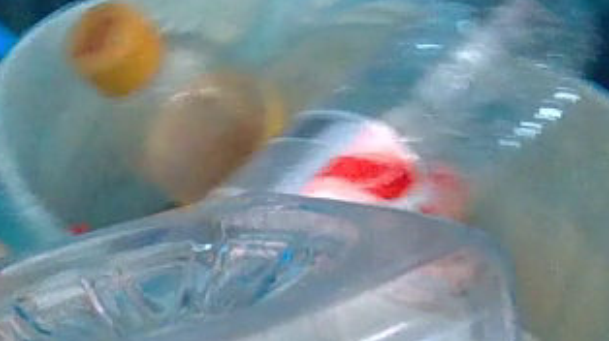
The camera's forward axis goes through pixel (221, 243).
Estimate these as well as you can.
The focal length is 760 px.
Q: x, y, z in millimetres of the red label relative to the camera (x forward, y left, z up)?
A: 250, -52, 21
